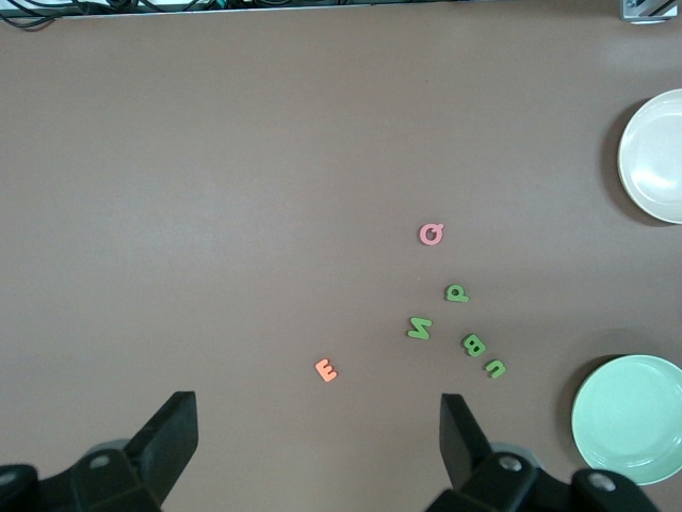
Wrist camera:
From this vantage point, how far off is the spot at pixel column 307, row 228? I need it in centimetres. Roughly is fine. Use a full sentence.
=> The depth of the spot at pixel column 307, row 228 is 63 cm.
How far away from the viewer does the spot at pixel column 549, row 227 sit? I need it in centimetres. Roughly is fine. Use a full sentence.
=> The camera sees the spot at pixel column 549, row 227 at a depth of 64 cm.
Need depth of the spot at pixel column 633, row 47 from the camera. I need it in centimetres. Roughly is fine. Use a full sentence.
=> Seen from the camera, the spot at pixel column 633, row 47 lies at a depth of 63 cm.
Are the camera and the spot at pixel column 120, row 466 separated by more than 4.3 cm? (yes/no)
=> Yes.
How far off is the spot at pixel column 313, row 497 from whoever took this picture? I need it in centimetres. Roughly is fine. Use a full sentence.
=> The depth of the spot at pixel column 313, row 497 is 64 cm.
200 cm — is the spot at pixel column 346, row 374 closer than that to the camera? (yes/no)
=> Yes.
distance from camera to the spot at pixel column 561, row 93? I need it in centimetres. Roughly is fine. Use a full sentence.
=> The depth of the spot at pixel column 561, row 93 is 63 cm.
